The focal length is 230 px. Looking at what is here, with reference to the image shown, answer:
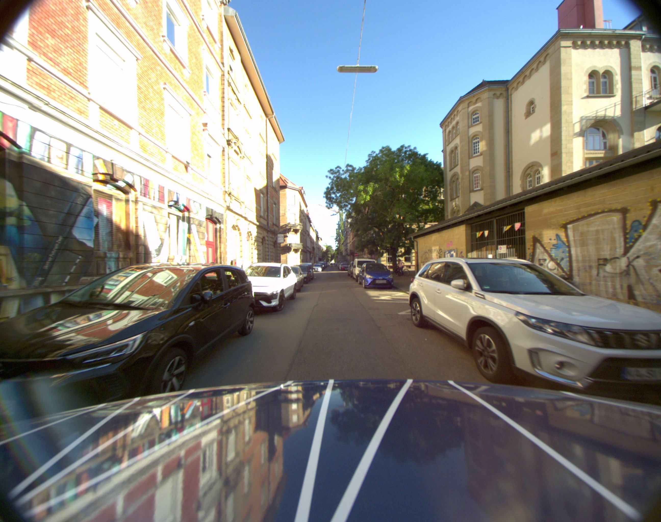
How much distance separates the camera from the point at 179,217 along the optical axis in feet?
30.9

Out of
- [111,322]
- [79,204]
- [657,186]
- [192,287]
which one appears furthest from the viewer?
[79,204]

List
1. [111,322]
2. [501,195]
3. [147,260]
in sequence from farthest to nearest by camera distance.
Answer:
[501,195], [147,260], [111,322]

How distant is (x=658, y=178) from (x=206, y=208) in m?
13.9

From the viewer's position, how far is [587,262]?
5902 millimetres

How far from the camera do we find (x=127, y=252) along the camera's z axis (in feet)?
22.4

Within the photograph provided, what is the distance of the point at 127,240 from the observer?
270 inches

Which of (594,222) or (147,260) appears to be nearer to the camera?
(594,222)

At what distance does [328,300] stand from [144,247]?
6813mm

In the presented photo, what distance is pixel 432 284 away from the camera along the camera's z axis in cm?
490

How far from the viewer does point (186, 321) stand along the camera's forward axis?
303cm

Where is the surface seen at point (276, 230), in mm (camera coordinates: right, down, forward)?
(-5616, -3424, 23657)

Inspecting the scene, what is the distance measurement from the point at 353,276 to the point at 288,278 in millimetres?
12674

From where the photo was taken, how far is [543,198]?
6.65 metres

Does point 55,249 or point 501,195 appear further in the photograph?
point 501,195

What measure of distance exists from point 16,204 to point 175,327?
4678 mm

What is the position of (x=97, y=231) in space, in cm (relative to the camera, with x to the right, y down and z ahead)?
(-619, -85, 613)

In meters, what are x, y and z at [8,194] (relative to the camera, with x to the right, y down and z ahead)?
(-5.97, -1.27, 4.28)

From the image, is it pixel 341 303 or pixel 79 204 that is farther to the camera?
pixel 341 303

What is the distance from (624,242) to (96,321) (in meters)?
9.53

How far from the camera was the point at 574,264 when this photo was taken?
6194 millimetres

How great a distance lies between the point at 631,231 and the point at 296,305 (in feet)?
30.5

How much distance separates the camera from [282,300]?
786 cm
